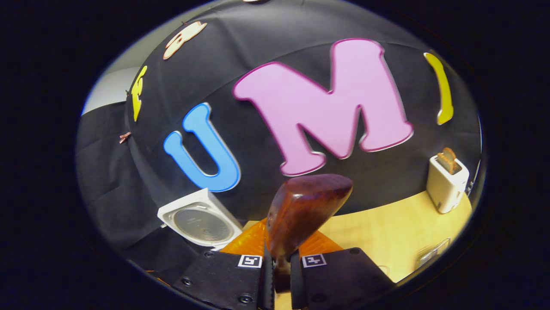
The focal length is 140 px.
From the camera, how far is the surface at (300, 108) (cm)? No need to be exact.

Looks like 25 centimetres.

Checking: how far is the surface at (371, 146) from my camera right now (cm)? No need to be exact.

The surface at (371, 146) sits about 26 centimetres away.

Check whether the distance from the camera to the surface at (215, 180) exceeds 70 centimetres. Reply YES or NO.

NO

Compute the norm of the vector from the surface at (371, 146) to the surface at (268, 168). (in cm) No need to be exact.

About 26 centimetres apart.

